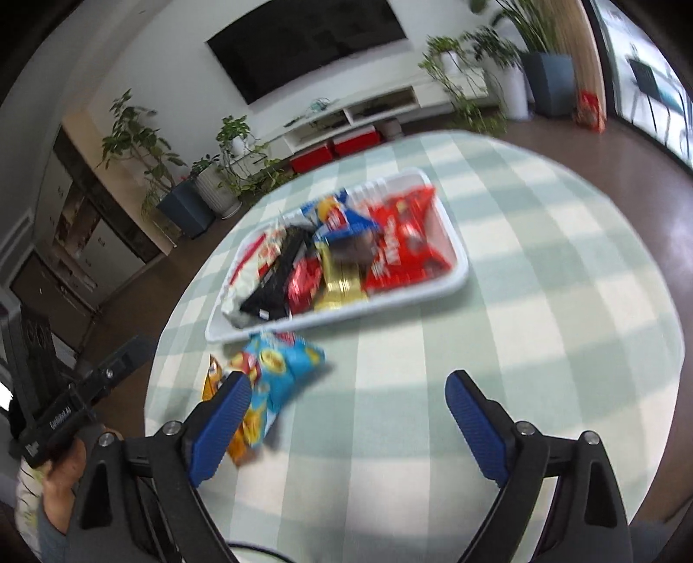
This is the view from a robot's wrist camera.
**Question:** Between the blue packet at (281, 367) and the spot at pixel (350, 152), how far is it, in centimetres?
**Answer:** Estimated: 203.6 centimetres.

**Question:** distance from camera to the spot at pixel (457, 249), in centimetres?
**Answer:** 20.0 centimetres.

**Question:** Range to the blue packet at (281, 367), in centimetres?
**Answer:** It's about 19.3 centimetres away.

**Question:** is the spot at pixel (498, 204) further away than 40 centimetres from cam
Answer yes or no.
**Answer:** No

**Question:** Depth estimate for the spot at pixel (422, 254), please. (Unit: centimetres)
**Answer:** Close to 20.2 centimetres.

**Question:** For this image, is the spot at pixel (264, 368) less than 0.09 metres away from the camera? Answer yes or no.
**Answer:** No

